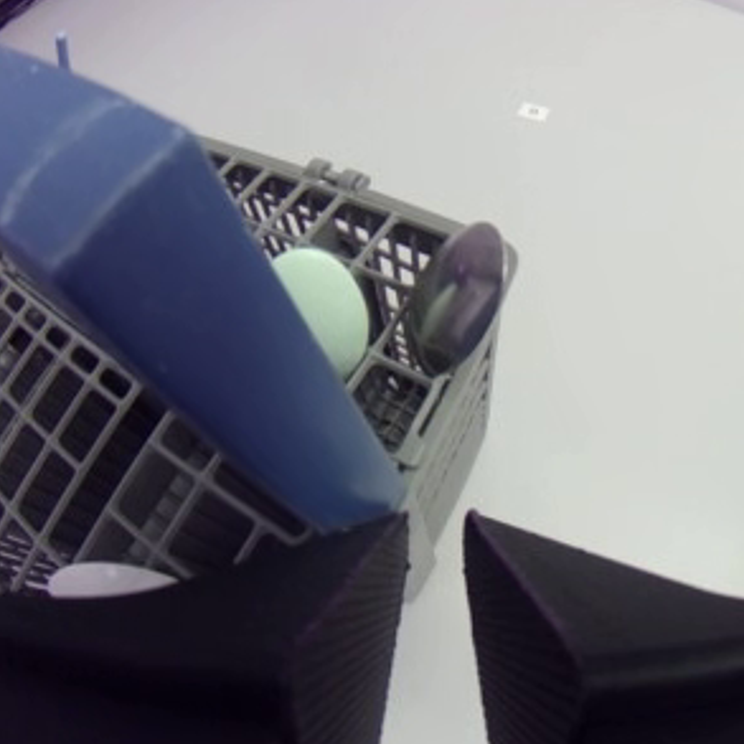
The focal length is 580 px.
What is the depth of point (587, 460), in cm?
23.8
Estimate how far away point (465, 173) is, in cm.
31.6
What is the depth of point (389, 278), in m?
0.143
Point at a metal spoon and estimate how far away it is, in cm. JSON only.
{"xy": [465, 278], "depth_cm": 10.8}
